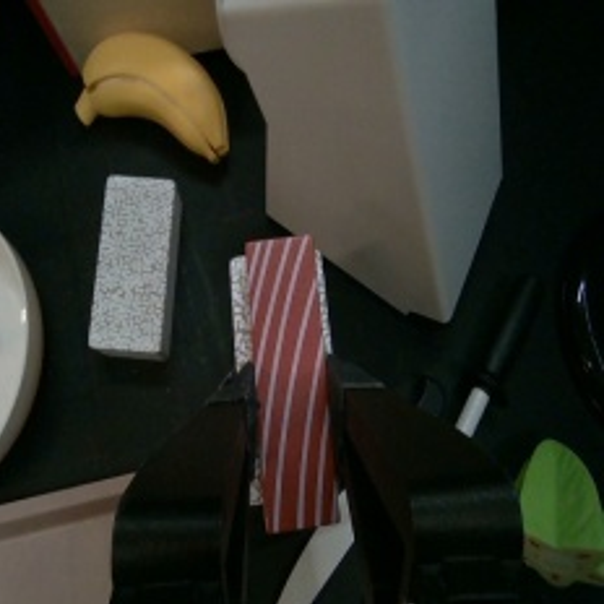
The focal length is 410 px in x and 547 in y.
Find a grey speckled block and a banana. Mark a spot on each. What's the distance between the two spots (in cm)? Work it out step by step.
Grey speckled block: at (134, 300), depth ≈ 18.3 cm
Banana: at (136, 74), depth ≈ 19.4 cm
Difference across the image ≈ 8.2 cm
Depth difference = 19.4 − 18.3 = 1.1 cm
Straight-line distance = √(difference across the image² + depth difference²) = √(8.2² + 1.1²) = 8.3 cm
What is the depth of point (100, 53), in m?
0.19
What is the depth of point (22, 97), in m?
0.22
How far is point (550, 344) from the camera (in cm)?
19.7
